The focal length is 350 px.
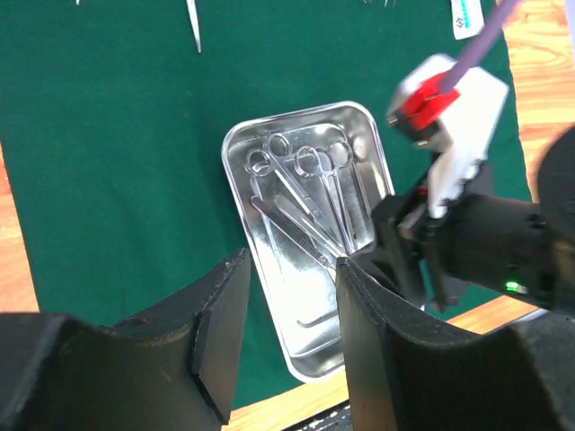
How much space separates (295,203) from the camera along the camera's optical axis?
1.180ft

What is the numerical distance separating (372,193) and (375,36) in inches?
7.35

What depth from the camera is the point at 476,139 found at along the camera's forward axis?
18.6 cm

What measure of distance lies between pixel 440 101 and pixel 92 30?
290 millimetres

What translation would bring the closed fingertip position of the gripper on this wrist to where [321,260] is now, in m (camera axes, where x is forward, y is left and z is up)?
(0.219, -0.030, -0.026)

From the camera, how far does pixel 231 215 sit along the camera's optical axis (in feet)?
1.09

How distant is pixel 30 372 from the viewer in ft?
0.10

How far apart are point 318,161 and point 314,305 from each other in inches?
5.95

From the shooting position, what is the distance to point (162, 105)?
31.2 centimetres

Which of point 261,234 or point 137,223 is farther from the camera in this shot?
point 261,234

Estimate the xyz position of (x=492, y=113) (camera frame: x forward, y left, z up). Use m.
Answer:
(0.184, -0.106, 0.056)

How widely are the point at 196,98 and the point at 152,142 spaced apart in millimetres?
59

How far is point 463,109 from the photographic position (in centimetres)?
17.2

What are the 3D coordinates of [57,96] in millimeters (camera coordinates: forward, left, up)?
(281, 191, 99)

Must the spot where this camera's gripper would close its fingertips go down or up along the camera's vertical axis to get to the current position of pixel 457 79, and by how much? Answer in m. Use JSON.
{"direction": "up", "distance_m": 0.086}

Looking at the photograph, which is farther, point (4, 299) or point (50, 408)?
point (4, 299)

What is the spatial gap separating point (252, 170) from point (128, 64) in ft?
0.46

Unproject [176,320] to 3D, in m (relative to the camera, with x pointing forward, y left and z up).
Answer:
(0.076, 0.025, -0.022)

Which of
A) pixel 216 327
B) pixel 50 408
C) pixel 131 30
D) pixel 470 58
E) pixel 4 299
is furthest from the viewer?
pixel 131 30

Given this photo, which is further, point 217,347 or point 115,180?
point 115,180

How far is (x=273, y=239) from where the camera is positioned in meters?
0.35

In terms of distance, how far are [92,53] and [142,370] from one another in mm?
325

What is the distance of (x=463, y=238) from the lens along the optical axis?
0.21m

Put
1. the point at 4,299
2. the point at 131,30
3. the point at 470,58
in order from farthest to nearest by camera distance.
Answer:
the point at 131,30
the point at 4,299
the point at 470,58

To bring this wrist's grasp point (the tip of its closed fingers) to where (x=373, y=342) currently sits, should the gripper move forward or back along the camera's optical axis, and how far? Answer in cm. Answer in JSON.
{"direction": "back", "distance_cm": 7.3}

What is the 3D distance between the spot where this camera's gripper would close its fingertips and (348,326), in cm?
4.6

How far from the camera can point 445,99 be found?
0.17 meters
